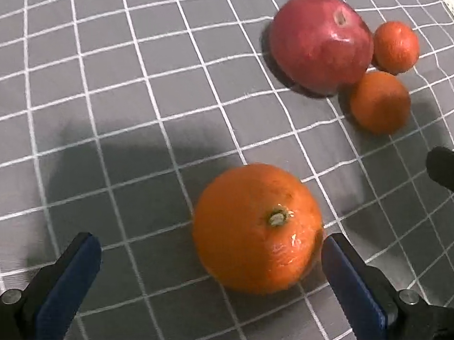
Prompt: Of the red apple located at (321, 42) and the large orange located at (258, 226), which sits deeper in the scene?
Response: the red apple

